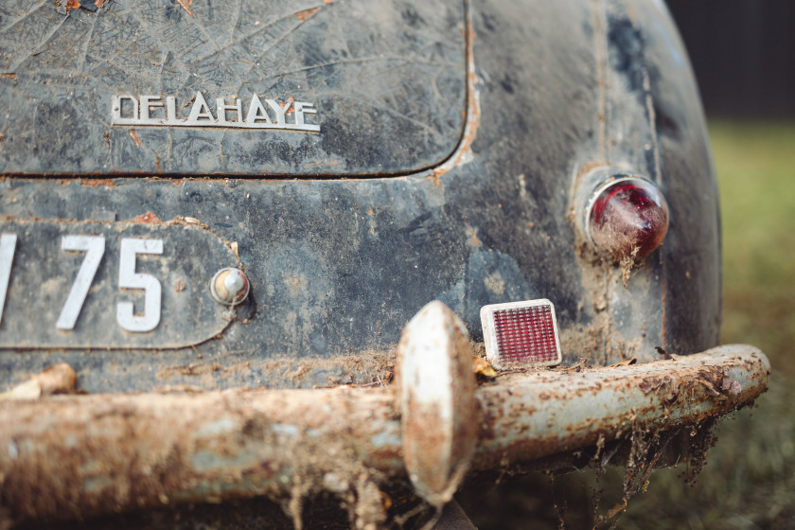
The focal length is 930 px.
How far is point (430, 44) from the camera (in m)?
0.899
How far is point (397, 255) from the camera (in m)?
0.816
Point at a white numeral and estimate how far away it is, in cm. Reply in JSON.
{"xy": [82, 275], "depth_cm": 73.4}
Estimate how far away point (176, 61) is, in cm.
80.3
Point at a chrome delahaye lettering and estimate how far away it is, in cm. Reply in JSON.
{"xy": [205, 116], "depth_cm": 79.7}
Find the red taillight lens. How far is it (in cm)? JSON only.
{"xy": [627, 219], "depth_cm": 83.3}
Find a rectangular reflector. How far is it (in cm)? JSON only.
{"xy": [521, 334], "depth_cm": 80.0}
